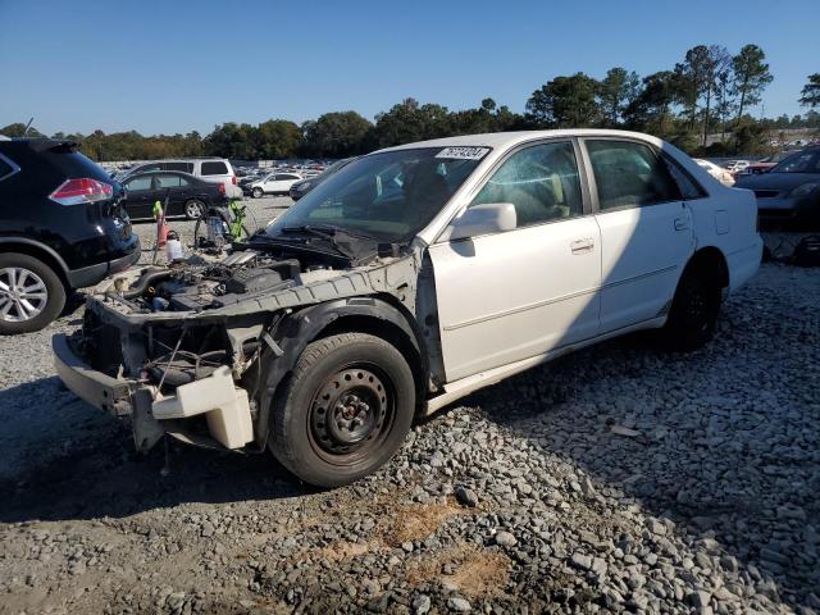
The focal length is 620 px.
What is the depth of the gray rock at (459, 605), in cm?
230.5
